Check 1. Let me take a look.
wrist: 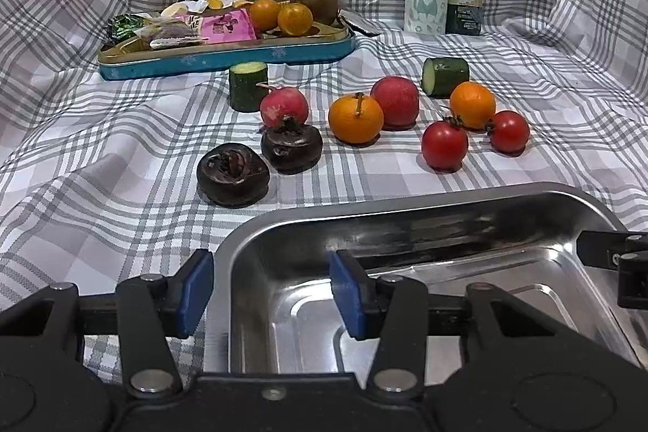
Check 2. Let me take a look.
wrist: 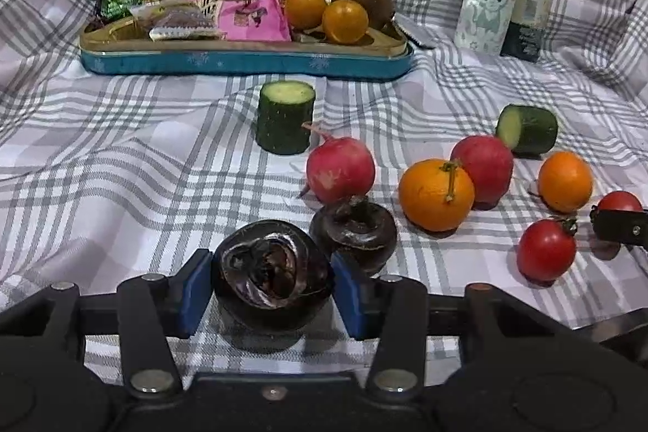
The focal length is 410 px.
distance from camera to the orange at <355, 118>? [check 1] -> about 0.295 m
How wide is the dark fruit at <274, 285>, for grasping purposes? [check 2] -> about 0.040 m
